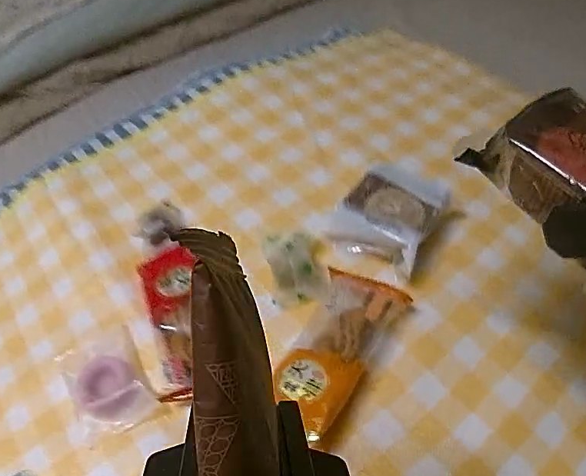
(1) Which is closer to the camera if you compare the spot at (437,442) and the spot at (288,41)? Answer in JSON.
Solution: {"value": "spot at (437,442)"}
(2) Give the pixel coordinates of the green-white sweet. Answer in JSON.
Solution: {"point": [296, 263]}
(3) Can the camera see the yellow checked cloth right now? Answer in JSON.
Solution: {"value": true}
